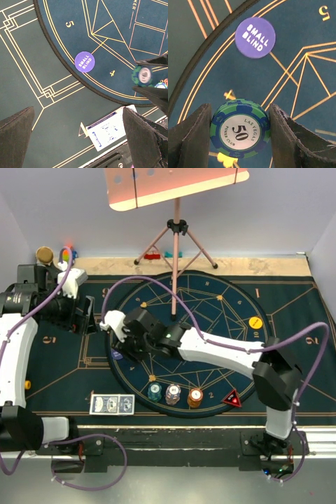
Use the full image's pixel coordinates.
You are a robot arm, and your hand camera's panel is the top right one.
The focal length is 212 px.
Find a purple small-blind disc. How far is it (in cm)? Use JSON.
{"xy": [254, 37], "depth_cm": 24.7}
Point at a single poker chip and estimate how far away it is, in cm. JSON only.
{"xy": [240, 129], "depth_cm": 9.6}
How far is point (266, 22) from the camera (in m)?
0.25
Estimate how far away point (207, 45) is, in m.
0.25
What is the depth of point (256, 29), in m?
0.25
